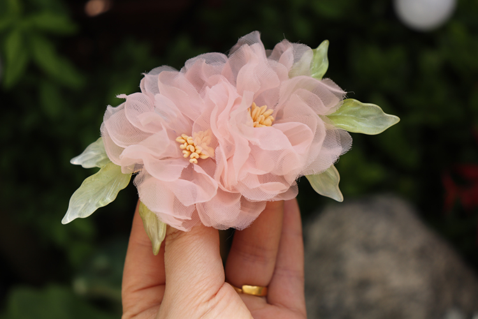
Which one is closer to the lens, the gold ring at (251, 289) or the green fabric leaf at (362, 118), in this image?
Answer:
The green fabric leaf
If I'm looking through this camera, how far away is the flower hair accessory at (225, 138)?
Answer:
7.1 inches
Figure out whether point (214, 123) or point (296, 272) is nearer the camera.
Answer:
Point (214, 123)
